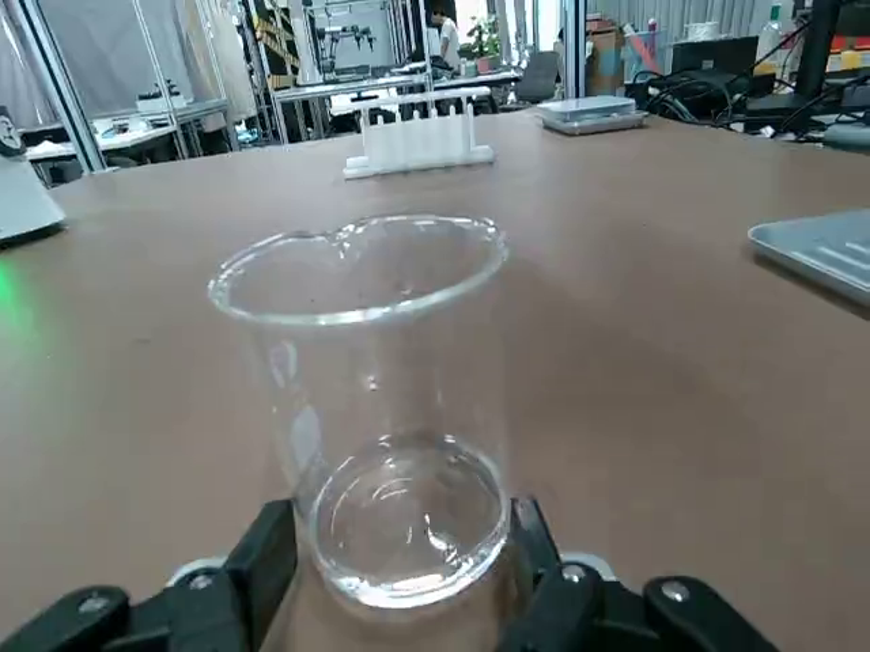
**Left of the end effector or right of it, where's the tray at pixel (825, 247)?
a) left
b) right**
b

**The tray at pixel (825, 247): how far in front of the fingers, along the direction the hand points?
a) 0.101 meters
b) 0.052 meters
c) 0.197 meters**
c

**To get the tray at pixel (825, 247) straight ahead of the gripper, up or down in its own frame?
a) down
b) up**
b

